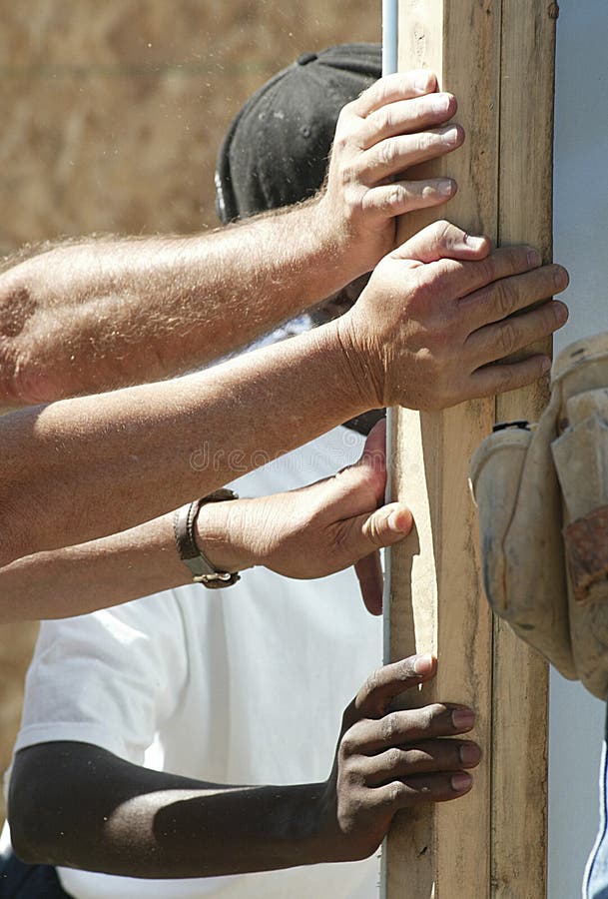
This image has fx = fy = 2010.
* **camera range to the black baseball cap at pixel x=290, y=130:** 176.6 cm.
